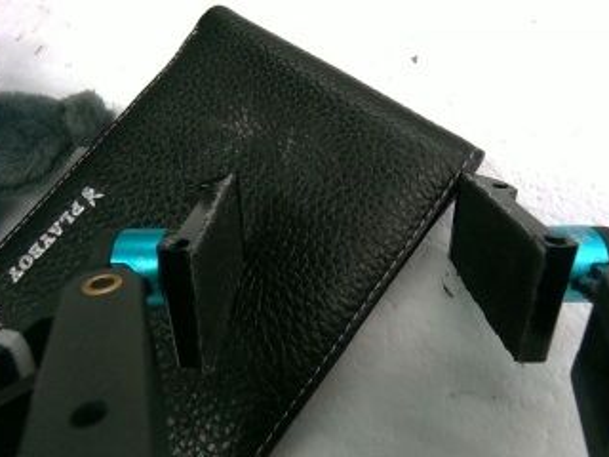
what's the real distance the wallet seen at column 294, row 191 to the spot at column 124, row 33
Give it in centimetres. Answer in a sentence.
The 3D distance between the wallet seen at column 294, row 191 and the spot at column 124, row 33 comes to 11cm.
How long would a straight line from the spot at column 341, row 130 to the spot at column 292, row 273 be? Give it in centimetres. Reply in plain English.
Straight-line distance, the spot at column 341, row 130 to the spot at column 292, row 273: 4cm.
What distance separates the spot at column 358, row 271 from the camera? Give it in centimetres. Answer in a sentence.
The photo places the spot at column 358, row 271 at a depth of 10cm.
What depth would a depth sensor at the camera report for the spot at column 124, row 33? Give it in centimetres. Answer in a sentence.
In camera coordinates, the spot at column 124, row 33 has a depth of 16cm.
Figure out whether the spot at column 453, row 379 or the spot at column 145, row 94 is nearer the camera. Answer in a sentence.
Comparing the spot at column 145, row 94 and the spot at column 453, row 379, the smaller distance from the camera belongs to the spot at column 453, row 379.
